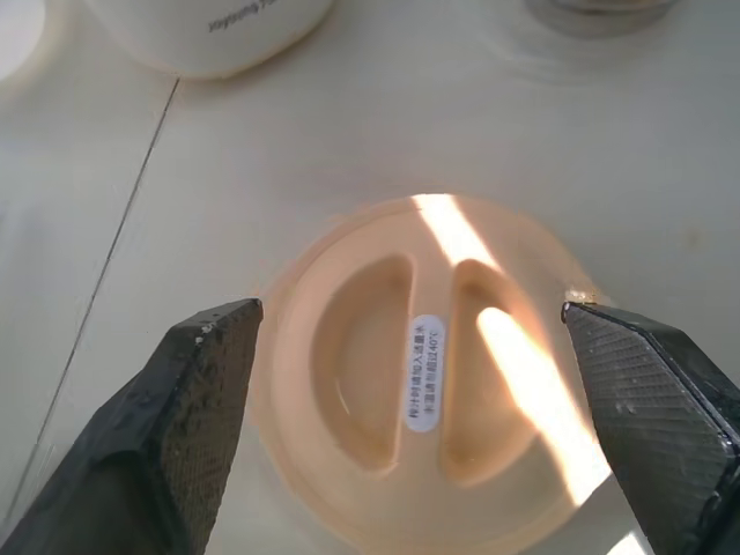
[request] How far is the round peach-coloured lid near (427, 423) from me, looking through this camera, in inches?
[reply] about 5.3 inches
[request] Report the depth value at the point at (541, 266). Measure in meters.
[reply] about 0.149 meters
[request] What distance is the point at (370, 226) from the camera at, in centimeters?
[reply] about 16.2 centimeters
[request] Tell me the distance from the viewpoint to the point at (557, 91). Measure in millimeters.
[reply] about 196 millimeters
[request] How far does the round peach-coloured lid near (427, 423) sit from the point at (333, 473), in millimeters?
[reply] about 33 millimeters
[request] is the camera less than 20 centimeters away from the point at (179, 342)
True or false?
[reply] true
